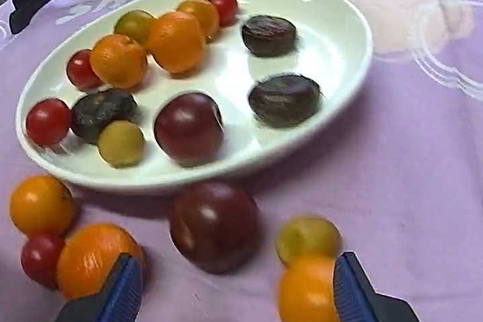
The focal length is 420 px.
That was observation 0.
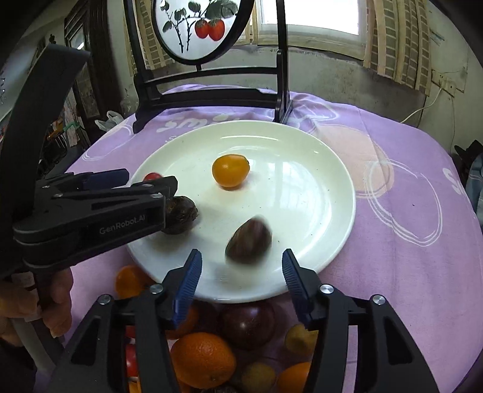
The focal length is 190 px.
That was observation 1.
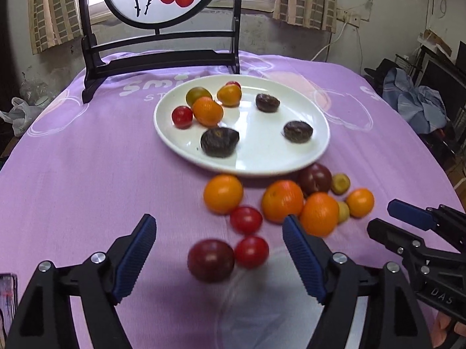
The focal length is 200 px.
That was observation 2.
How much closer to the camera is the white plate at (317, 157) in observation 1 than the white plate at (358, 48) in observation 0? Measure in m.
0.04
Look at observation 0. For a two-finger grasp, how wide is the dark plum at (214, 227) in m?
0.04
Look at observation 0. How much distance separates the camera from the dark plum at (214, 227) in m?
0.18
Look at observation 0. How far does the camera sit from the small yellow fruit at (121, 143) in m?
0.23
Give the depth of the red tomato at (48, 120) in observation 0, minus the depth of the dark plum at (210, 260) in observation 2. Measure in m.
0.10
